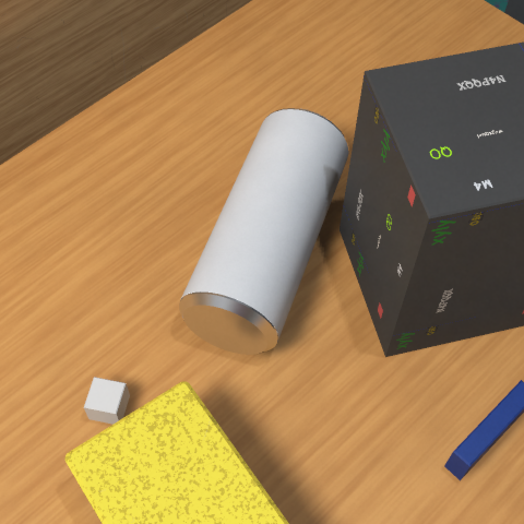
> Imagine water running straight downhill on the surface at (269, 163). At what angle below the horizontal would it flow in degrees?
18
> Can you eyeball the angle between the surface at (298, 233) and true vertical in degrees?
42
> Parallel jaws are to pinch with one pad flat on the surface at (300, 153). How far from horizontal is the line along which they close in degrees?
77
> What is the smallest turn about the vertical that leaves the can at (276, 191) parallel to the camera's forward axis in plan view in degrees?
18
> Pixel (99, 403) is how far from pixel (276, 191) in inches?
5
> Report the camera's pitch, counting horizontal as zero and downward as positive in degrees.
58
